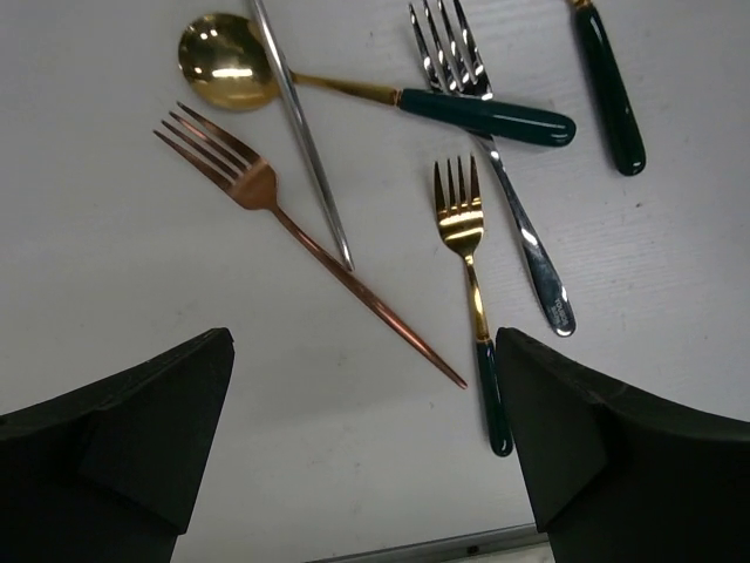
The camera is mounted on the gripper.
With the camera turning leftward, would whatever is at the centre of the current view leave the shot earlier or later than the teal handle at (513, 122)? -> later
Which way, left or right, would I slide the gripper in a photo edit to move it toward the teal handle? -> right
